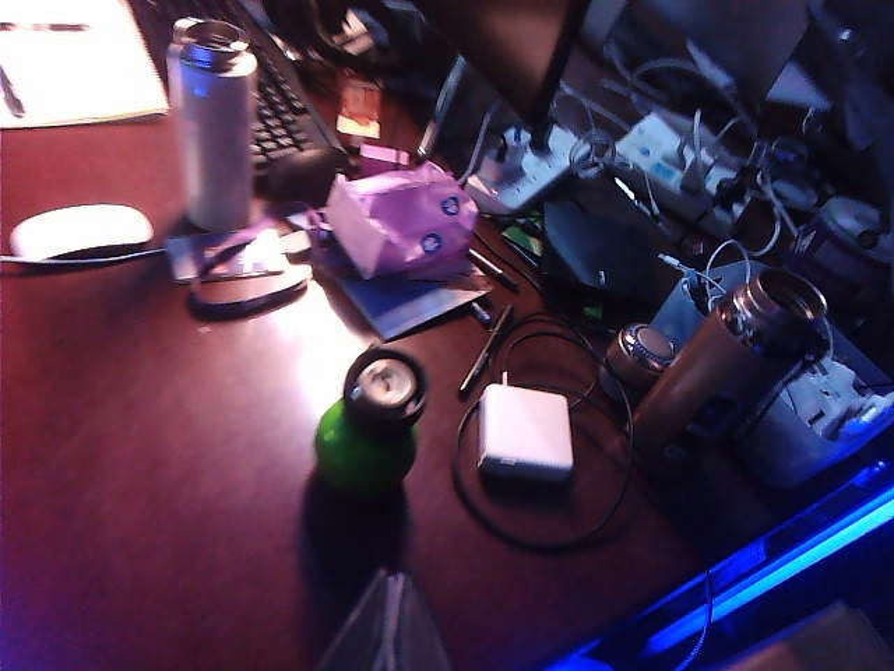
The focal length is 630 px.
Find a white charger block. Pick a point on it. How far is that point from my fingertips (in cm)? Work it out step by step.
Where the fingertips would meet: pixel (395, 580), depth ≈ 9.6 cm
White charger block: pixel (525, 425), depth ≈ 56.6 cm
Ahead = object depth - fingertip depth = 56.6 - 9.6 = 47.0 cm
Right of the fingertips ≈ 7.2 cm
Down from the fingertips ≈ 4.5 cm
Total distance = √(ahead² + right² + down²) = √(47.0² + 7.2² + 4.5²) = 47.8 cm
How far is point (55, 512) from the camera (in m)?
0.45
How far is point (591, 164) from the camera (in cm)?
90.5
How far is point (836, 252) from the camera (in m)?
0.80
